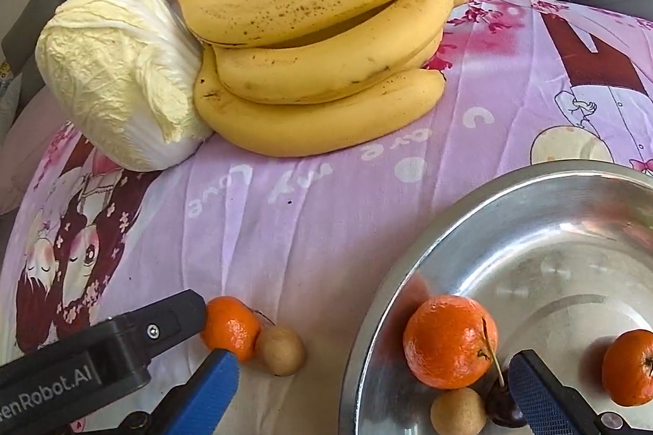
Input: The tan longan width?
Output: roughly 1.0in
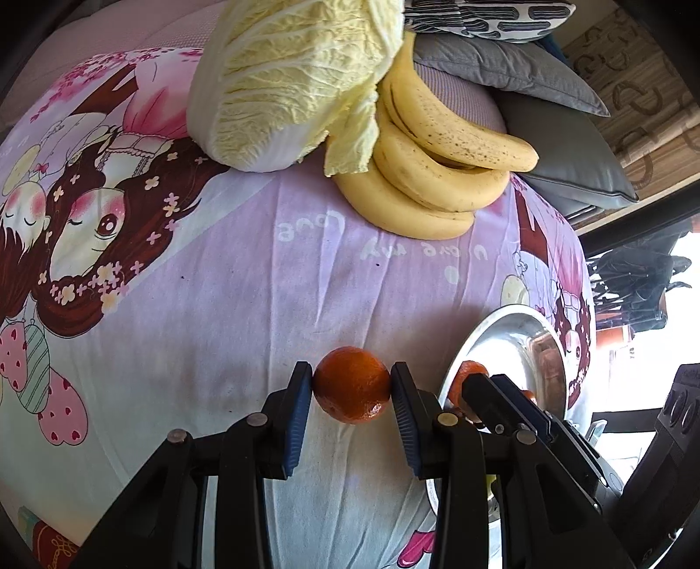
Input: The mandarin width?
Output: roughly 1.4in
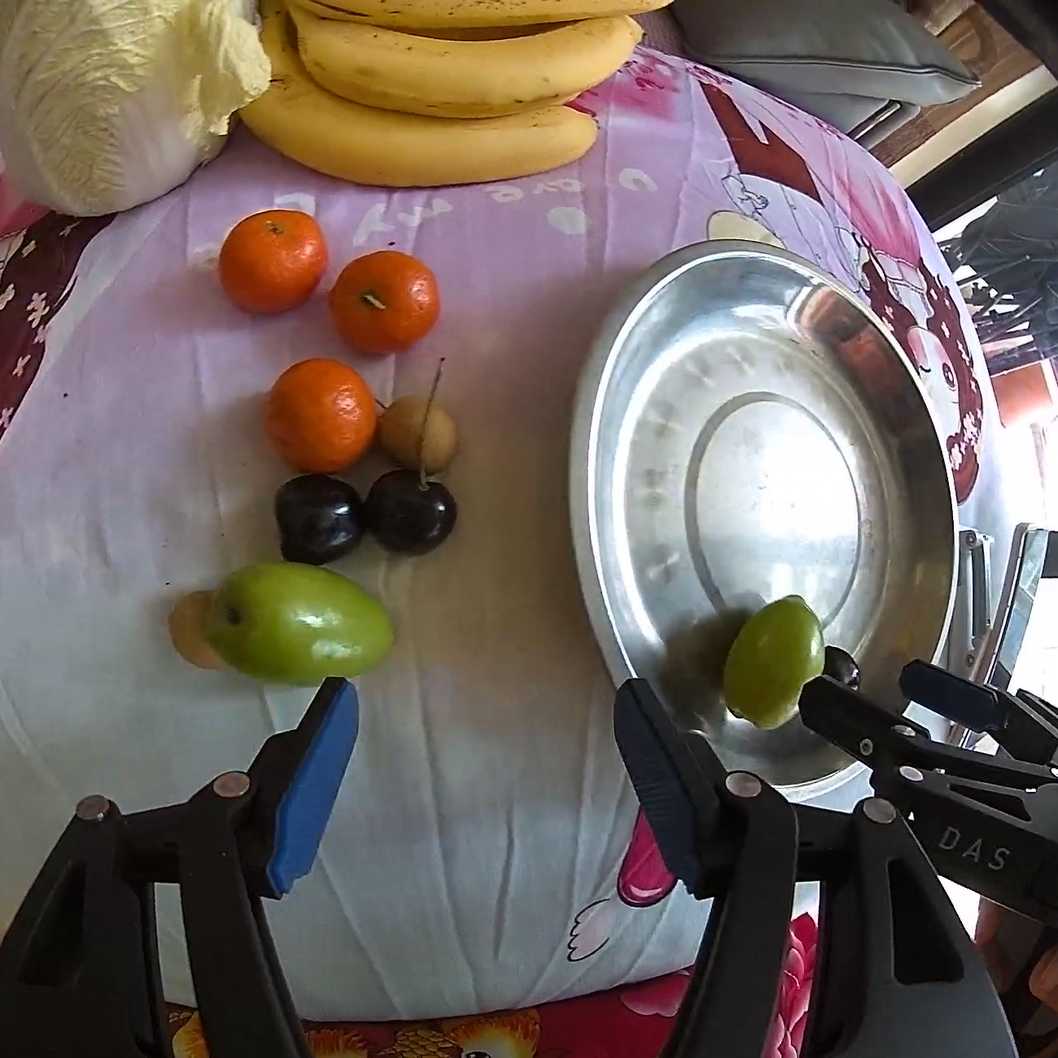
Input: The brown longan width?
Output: roughly 0.9in
